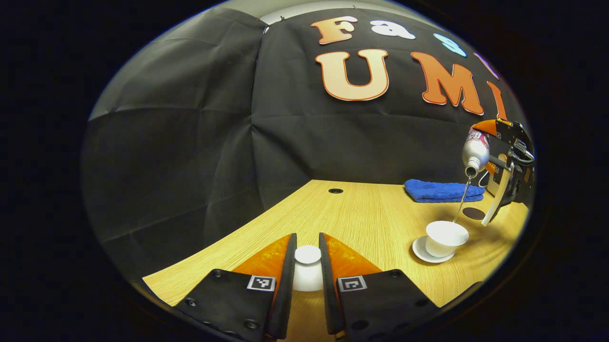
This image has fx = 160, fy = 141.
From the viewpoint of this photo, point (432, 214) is 12.2 inches away.
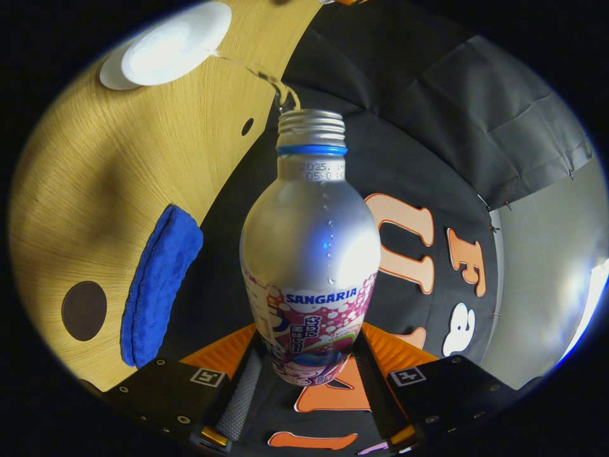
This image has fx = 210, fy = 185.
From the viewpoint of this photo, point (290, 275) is 2.5 inches away.
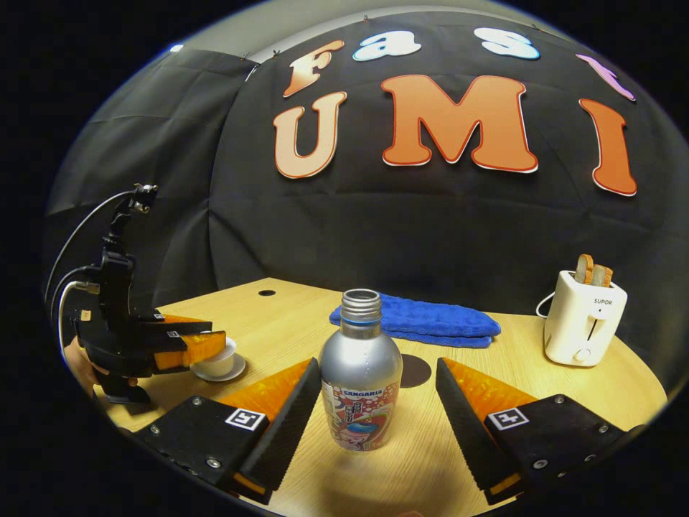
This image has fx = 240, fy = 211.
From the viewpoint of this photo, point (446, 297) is 19.3 inches away.
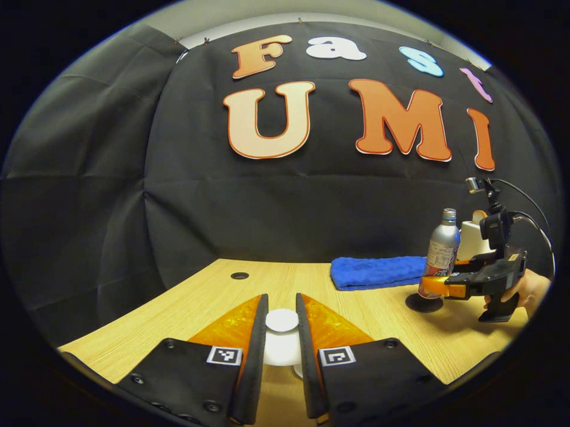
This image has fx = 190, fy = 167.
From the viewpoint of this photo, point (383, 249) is 23.1 inches away.
